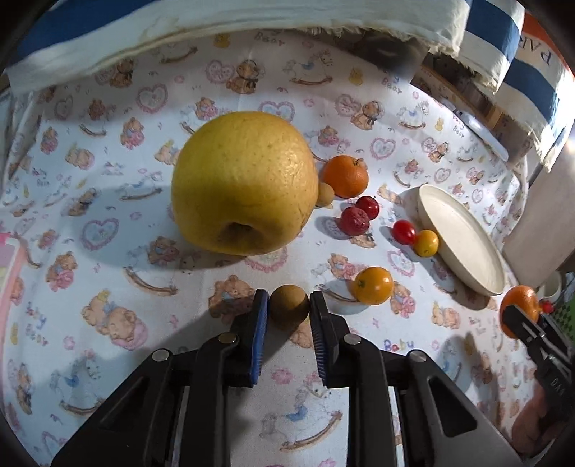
Operator: how far away is the point at x=304, y=273 from the camera in this shot
Options: 75 mm | 321 mm | 155 mm | 36 mm
Robot: 155 mm
Operator: how far away is the point at x=405, y=288 from the camera in this shot
Options: 172 mm | 340 mm | 87 mm | 44 mm
Robot: 172 mm
Operator: how far away is the point at x=168, y=203 from the camera in this shot
Options: 63 mm | 39 mm | 162 mm | 101 mm
Robot: 162 mm
Operator: how far away is the point at x=268, y=280 from the camera in this shot
Options: 78 mm | 144 mm | 266 mm | 492 mm
Robot: 144 mm
Operator: how far away is the point at x=366, y=91 from the camera in this shot
Options: 179 mm | 333 mm
Robot: 179 mm
